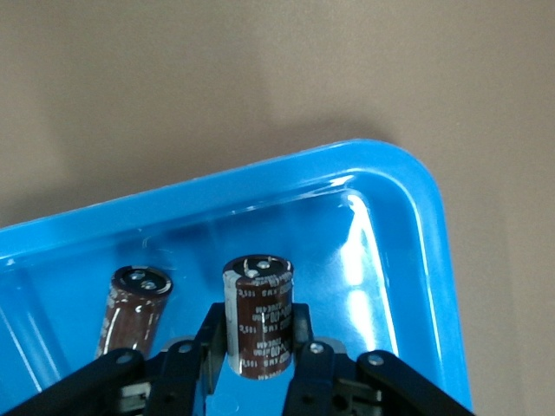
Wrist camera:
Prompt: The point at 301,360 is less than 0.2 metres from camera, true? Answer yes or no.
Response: yes

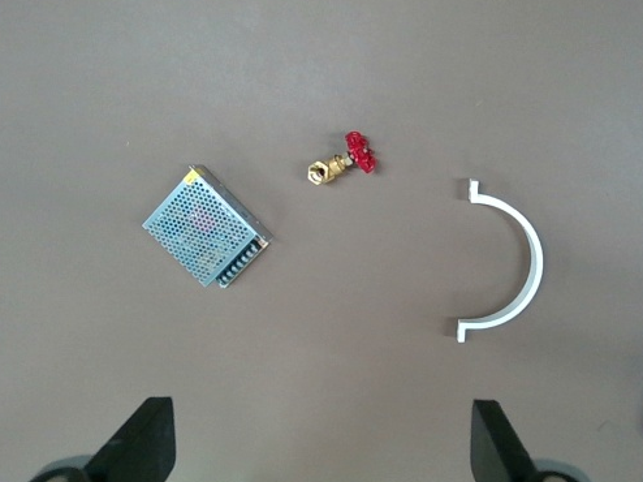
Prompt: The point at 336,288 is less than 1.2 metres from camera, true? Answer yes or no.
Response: yes

